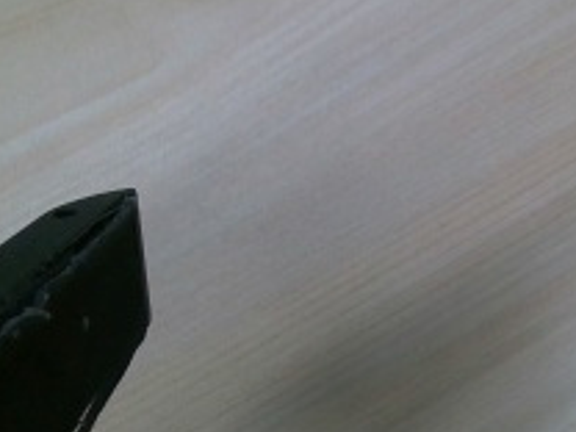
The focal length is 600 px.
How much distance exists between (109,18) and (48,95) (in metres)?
0.025

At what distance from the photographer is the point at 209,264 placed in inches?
5.85

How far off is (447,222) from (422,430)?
4.8 centimetres

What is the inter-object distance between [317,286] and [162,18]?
0.081 metres

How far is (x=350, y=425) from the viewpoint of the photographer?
0.138 m

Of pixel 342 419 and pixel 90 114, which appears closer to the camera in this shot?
pixel 342 419

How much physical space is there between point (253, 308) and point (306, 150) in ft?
0.132

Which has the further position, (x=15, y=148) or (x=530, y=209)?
(x=15, y=148)

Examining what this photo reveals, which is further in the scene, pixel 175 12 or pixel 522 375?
pixel 175 12

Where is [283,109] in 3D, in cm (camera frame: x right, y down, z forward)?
(-0.1, -2.7, 15.3)

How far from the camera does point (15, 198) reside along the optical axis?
158 millimetres

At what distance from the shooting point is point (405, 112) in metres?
0.149

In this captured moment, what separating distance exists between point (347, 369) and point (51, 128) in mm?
94

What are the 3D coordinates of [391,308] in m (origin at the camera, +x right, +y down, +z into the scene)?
(0.025, 0.022, 0.141)

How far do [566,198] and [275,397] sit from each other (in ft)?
0.275

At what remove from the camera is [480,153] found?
0.144 metres

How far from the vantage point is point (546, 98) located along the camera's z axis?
0.473ft

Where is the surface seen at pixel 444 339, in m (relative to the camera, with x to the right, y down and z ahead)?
(0.037, 0.029, 0.138)

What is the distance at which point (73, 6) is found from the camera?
166 millimetres

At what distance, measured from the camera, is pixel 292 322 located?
14.3 centimetres

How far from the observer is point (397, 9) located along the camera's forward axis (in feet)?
0.504
